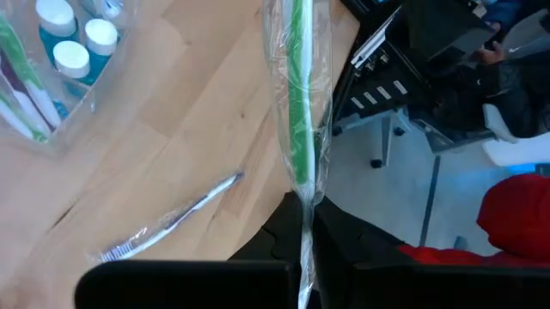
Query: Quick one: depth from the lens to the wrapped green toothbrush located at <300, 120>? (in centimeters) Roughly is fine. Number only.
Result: 10
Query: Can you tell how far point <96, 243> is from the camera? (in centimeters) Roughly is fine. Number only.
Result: 29
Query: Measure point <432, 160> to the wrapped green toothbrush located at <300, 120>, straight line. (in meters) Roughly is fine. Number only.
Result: 2.53
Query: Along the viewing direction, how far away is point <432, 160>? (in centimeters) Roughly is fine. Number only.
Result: 229
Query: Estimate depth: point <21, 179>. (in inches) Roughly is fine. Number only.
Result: 10
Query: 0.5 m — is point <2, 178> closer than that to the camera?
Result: yes
